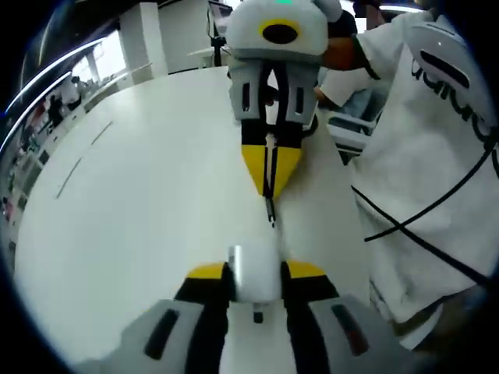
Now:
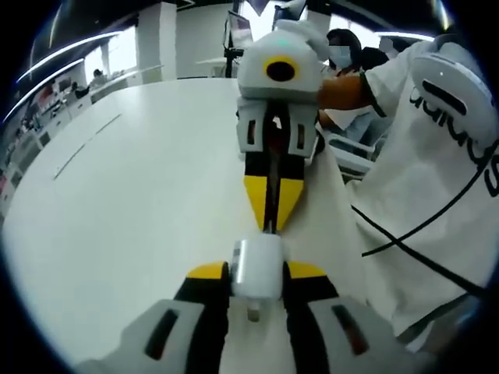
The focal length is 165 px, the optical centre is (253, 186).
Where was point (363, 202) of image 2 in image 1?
[364, 178]
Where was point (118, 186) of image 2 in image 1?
[119, 192]
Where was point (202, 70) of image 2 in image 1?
[192, 62]
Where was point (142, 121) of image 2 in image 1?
[136, 122]
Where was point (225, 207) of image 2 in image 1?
[222, 200]
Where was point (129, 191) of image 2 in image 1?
[130, 195]
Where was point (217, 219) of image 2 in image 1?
[214, 212]
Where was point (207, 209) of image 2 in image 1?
[205, 203]
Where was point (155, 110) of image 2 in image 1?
[148, 109]
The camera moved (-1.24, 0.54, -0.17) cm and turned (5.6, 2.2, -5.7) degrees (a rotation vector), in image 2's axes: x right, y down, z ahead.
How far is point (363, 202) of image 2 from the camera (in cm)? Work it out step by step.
In image 1: (364, 178)
Lens distortion: too large to triangulate
Depth by eye ≈ 26.7 cm
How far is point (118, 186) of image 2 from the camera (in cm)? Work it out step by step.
In image 1: (119, 192)
Lens distortion: too large to triangulate
Depth by eye ≈ 17.3 cm
